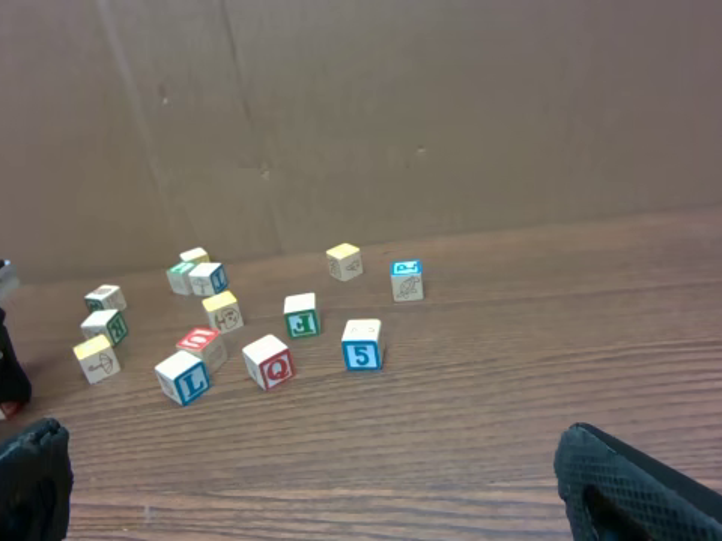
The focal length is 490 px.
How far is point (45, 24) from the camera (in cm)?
56.1
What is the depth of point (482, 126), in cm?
55.1
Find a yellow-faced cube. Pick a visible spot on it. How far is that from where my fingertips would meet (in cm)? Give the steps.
Where the fingertips would meet: pixel (324, 447), depth ≈ 9.5 cm
Yellow-faced cube: pixel (345, 257), depth ≈ 54.1 cm
Forward = object depth - fingertip depth = 54.1 - 9.5 = 44.6 cm
Right of the fingertips ≈ 2.2 cm
Down from the fingertips ≈ -4.7 cm
Total distance = √(forward² + right² + down²) = √(44.6² + 2.2² + (-4.7)²) = 44.9 cm
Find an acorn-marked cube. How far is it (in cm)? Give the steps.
Position in the image: (266, 355)
Edges: (258, 340), (280, 384)
Apparent size = √((280 - 258)² + (384 - 340)²) = 49 px
True size ≈ 4.1 cm
Distance from the camera = focal length · true size / apparent size = 490 · 4.1 / 49 = 41.0 cm
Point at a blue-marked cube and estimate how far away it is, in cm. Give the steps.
Position in the image: (364, 346)
Edges: (361, 321), (365, 368)
Apparent size = √((365 - 361)² + (368 - 321)²) = 47 px
True size ≈ 3.9 cm
Distance from the camera = focal length · true size / apparent size = 490 · 3.9 / 47 = 40.7 cm
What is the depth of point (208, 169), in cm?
61.7
